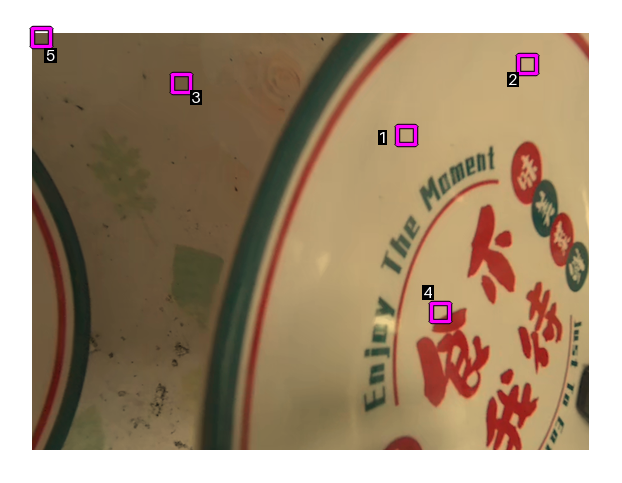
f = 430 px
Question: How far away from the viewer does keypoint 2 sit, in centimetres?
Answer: 11.8 centimeters.

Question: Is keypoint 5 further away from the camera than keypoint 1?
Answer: Yes.

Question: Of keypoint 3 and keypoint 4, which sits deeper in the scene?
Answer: Keypoint 3.

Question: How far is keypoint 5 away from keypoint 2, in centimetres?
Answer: 18.9 centimeters.

